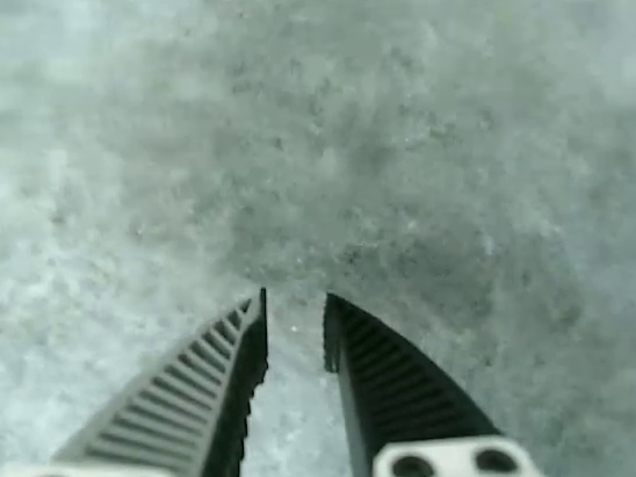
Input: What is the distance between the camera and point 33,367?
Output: ~128 mm.
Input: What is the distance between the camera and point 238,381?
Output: ~95 mm.
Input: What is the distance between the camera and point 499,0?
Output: ~99 mm.
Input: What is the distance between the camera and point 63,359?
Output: ~127 mm.
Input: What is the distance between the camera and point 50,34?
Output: ~108 mm.
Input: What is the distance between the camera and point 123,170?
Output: ~114 mm.
